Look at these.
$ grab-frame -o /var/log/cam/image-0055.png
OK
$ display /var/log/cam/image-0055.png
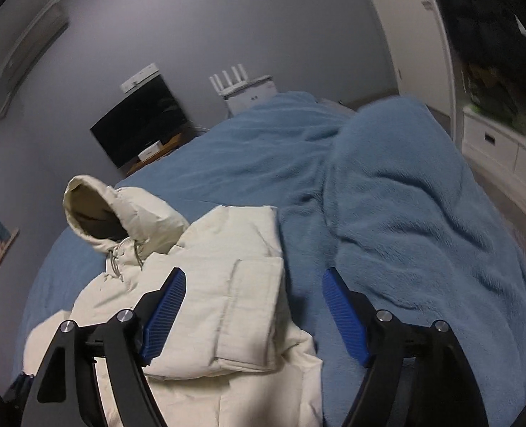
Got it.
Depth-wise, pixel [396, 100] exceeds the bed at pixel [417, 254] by 84 mm.
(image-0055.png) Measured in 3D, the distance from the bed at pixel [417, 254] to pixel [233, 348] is 175 mm.
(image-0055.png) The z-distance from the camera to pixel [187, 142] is 1538 mm.
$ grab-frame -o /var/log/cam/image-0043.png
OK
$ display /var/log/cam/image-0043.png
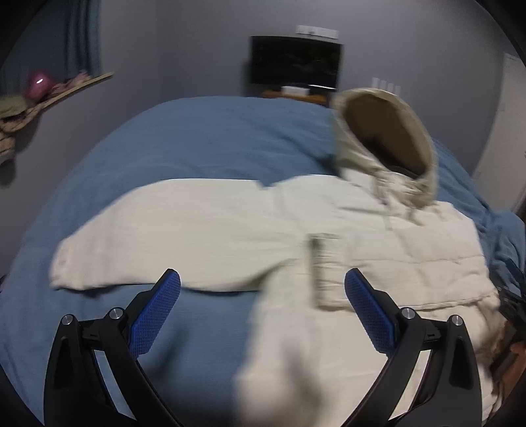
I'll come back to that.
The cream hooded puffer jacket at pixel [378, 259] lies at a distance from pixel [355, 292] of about 216 mm.
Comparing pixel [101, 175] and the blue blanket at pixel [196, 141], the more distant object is the blue blanket at pixel [196, 141].
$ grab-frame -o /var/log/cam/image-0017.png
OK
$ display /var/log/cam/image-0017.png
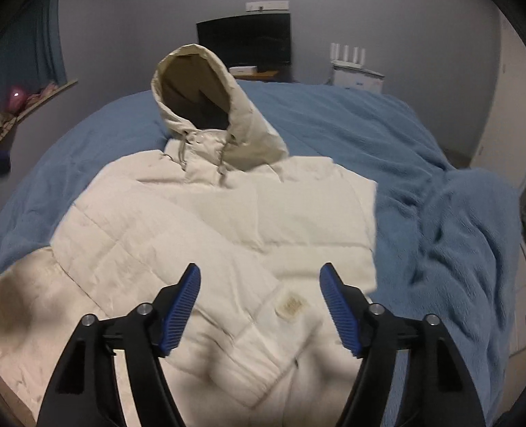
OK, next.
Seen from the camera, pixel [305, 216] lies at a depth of 260 mm.
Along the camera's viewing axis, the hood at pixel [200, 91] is 375 mm out.
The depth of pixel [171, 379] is 136 mm.
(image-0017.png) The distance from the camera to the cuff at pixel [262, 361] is 156 mm.
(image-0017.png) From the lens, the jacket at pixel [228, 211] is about 273 mm away.
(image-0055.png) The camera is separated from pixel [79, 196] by 384 mm.
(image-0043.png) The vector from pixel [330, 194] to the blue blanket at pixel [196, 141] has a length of 405 mm.
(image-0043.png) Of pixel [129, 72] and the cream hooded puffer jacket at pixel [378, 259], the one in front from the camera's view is the cream hooded puffer jacket at pixel [378, 259].
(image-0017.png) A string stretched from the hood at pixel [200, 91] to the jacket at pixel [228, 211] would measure 285 mm.
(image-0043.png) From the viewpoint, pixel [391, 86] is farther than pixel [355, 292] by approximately 1066 mm.
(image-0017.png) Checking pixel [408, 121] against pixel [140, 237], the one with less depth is pixel [140, 237].
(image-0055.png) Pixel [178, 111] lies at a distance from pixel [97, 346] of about 1642 mm.
